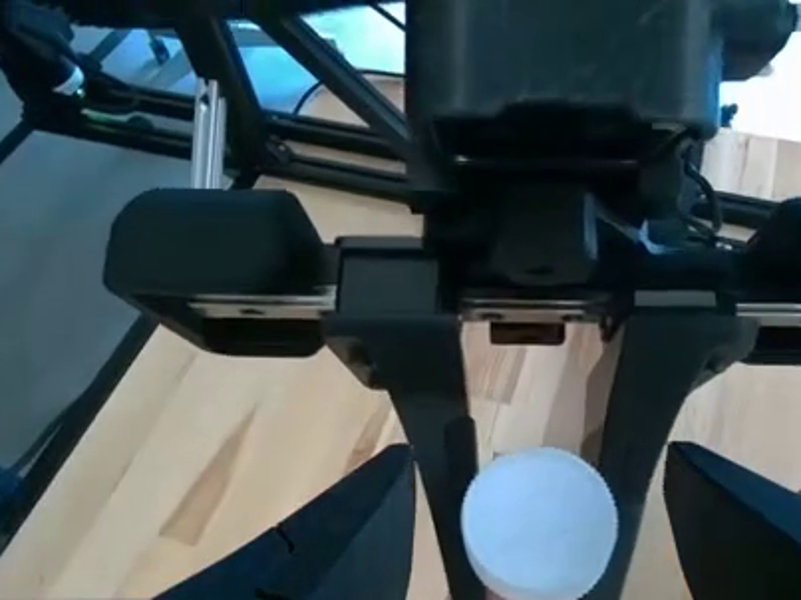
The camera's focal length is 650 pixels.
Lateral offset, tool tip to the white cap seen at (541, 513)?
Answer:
Looks like 0.2 centimeters left.
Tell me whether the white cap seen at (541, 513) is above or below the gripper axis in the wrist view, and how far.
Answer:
A correction of 0.6 centimeters down.
